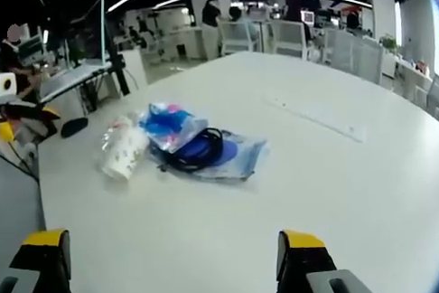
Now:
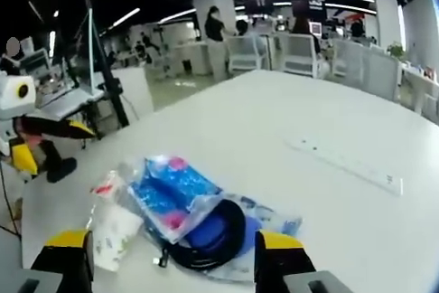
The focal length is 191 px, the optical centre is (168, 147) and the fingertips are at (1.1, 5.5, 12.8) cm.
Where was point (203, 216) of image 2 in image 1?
[192, 135]
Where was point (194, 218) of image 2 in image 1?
[185, 135]
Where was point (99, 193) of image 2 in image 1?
[115, 128]
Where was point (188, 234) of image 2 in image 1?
[181, 148]
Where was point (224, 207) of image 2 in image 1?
[208, 133]
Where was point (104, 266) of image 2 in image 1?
[120, 171]
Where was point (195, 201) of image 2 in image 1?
[187, 121]
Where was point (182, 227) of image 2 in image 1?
[177, 141]
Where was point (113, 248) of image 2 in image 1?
[127, 157]
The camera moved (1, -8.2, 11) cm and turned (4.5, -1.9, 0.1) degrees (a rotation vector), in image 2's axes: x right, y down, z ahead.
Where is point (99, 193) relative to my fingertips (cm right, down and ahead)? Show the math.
Match in image 1: (115, 128)
Lens distortion: too large to triangulate
Depth by eye ~ 28.3 cm
Right of the camera ~ -10.9 cm
Down from the camera ~ 7.3 cm
From the fingertips = (right, down, depth) - fingertips = (-10.9, 7.3, 28.3) - (1.1, 5.5, 12.8) = (-12.0, 1.8, 15.5) cm
Between the fingers? no
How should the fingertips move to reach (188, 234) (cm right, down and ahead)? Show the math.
Match in image 1: (181, 148)
Lens distortion: too large to triangulate
Depth by eye ~ 23.0 cm
Right of the camera ~ 2.6 cm
Down from the camera ~ 11.3 cm
From the fingertips = (right, down, depth) - fingertips = (2.6, 11.3, 23.0) - (1.1, 5.5, 12.8) = (1.5, 5.8, 10.2) cm
Between the fingers? no
